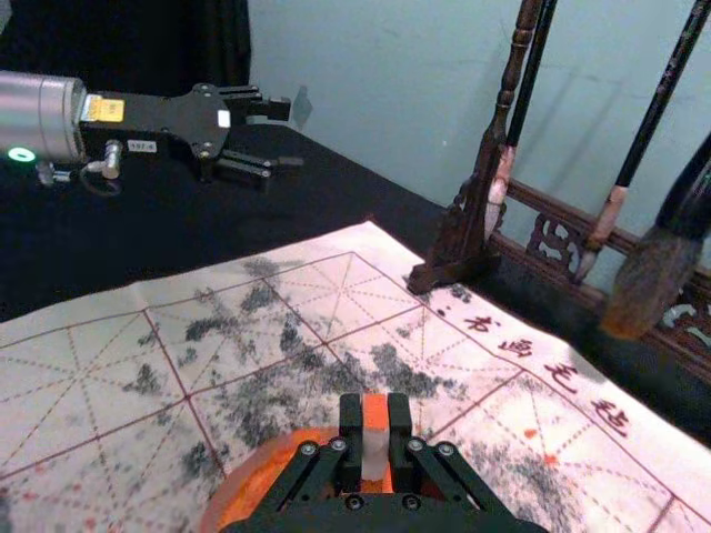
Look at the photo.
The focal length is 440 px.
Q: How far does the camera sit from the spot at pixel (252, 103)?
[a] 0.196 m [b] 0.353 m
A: [b] 0.353 m
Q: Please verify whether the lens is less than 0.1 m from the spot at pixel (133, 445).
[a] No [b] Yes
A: [a] No
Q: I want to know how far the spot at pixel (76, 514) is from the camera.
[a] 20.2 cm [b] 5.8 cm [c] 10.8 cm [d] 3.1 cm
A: [a] 20.2 cm
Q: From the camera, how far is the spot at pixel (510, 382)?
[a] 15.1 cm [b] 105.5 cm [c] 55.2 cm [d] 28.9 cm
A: [d] 28.9 cm
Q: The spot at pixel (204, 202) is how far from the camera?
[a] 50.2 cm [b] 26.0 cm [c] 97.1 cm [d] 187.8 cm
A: [a] 50.2 cm
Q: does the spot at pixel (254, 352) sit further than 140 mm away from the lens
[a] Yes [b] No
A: [a] Yes
